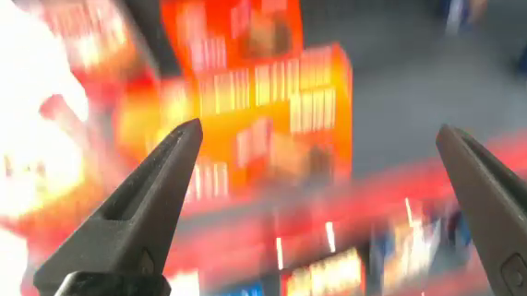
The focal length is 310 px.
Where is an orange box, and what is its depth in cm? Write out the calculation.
Location: (233, 21)
Edge pixels: (168, 35), (300, 15)
Size in pixels = sqrt((300 - 168)**2 + (35 - 15)**2) = 134 px
Real size ~ 17.3 cm
Distance = focal length * real size / size in pixels = 310 * 17.3 / 134 = 40.0 cm
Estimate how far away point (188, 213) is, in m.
0.275
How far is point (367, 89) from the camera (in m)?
0.364
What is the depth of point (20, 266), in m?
0.254
